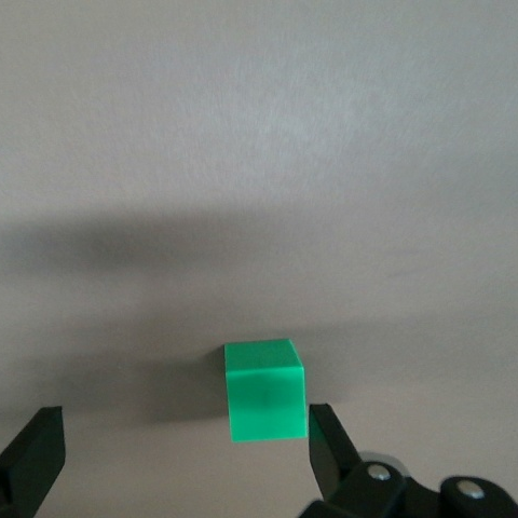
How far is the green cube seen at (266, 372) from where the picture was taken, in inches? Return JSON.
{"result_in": 7.2}
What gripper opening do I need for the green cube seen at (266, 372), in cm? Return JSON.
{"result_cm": 3.4}
